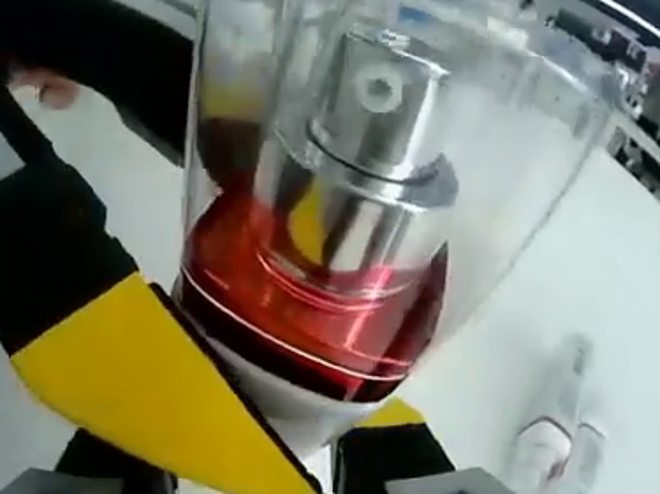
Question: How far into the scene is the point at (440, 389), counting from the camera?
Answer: About 19.1 cm.

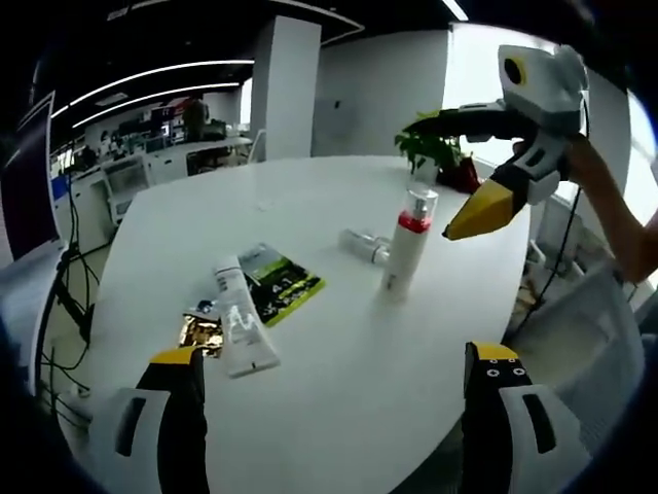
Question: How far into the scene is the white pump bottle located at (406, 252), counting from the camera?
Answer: About 27.4 cm.

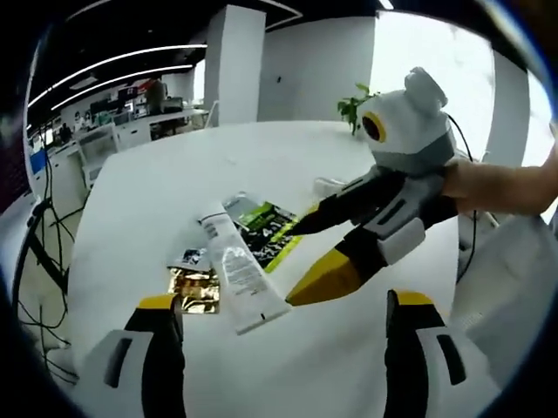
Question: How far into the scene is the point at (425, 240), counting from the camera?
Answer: About 28.3 cm.

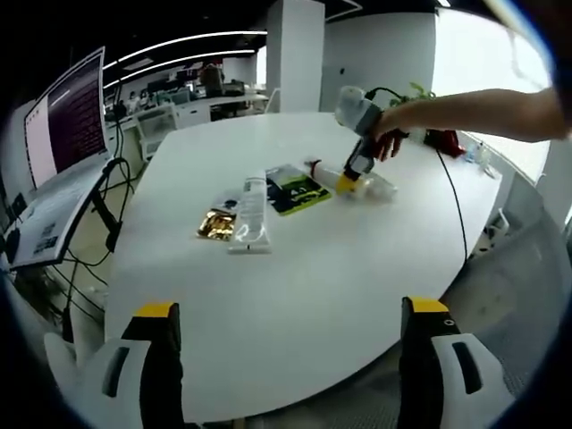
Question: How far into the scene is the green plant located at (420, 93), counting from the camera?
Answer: About 77.8 cm.

